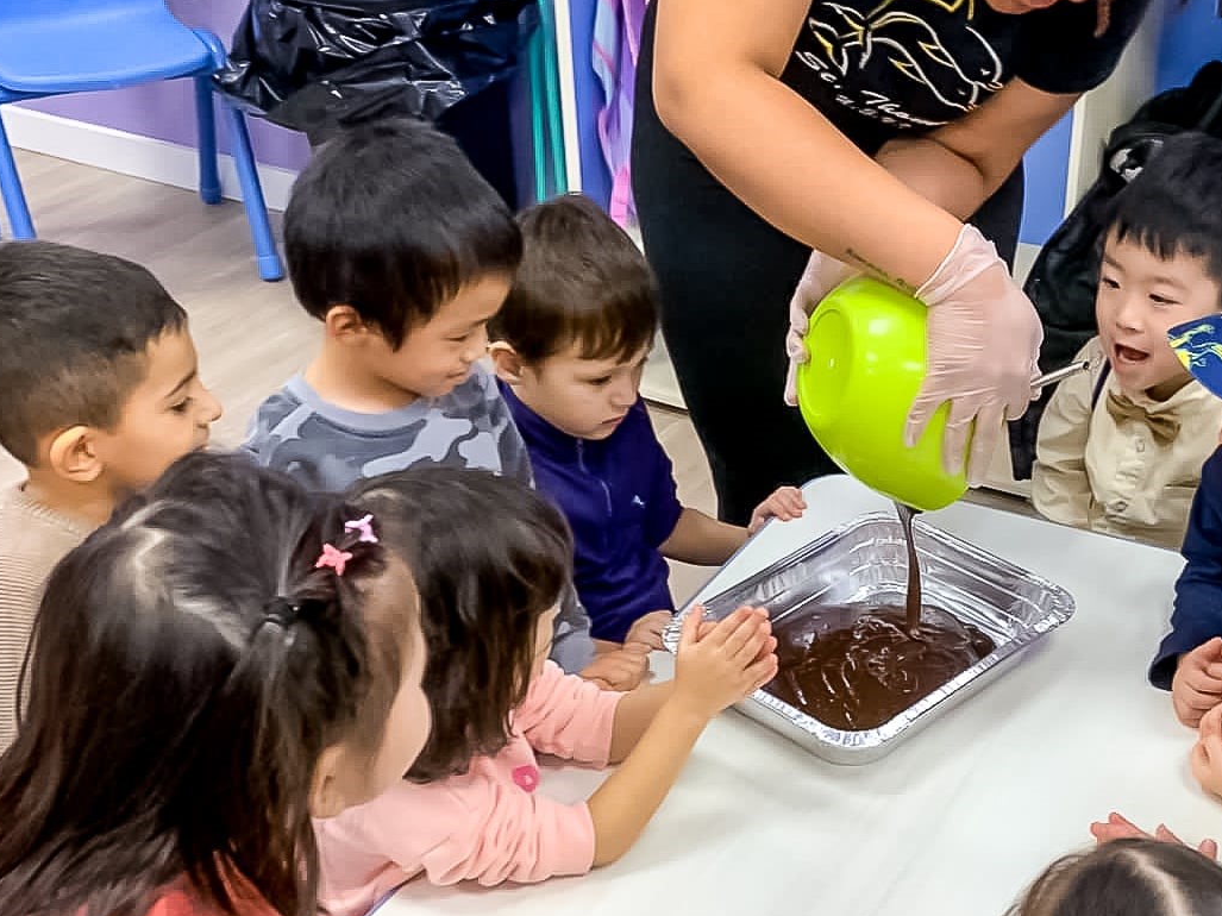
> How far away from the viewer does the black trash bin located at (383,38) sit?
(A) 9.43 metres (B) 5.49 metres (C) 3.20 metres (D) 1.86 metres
(C) 3.20 metres
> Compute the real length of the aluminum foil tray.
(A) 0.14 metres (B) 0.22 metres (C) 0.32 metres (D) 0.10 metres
(C) 0.32 metres
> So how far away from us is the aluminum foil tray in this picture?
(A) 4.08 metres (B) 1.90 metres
(B) 1.90 metres
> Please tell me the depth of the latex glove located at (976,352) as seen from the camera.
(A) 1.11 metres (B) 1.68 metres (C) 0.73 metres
(B) 1.68 metres
